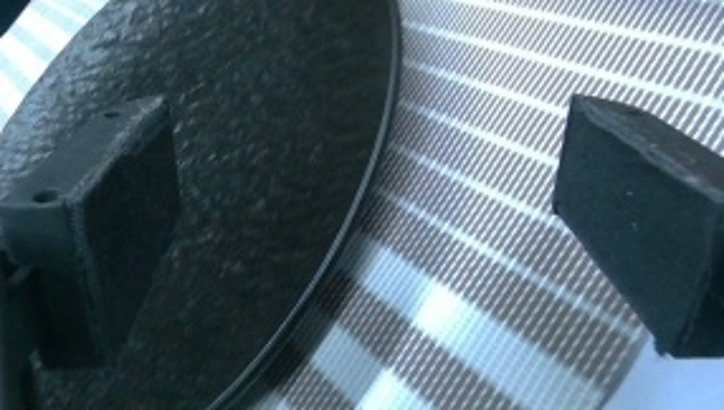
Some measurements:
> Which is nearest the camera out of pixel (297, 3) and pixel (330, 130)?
pixel (330, 130)
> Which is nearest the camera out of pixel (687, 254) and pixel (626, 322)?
pixel (687, 254)
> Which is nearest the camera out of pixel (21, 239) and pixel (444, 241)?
pixel (21, 239)
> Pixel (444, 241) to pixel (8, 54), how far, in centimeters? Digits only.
36.1
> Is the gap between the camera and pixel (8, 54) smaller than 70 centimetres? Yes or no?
yes
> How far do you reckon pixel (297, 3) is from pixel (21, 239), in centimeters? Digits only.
13.4
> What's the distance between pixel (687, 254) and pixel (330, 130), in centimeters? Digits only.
9.2
